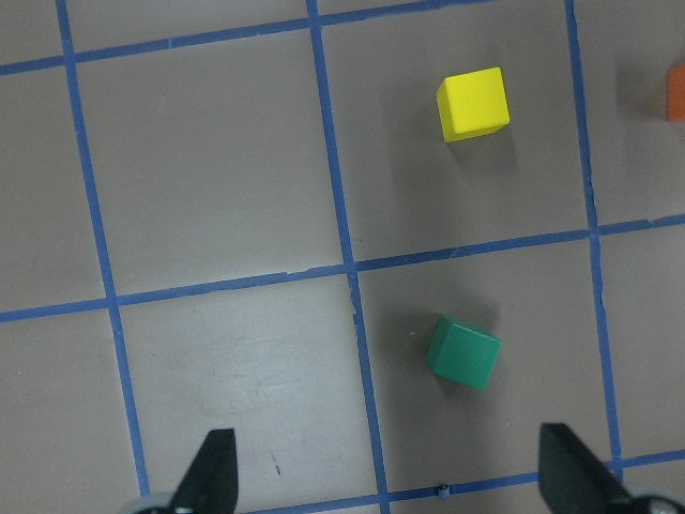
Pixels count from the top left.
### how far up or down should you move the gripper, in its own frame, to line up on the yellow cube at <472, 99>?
6.6 inches up.

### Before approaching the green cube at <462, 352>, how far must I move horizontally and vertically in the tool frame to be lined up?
3.7 inches right, then 2.3 inches down.

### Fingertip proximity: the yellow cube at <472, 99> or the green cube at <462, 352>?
The green cube.

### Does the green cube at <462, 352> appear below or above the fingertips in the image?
Above.

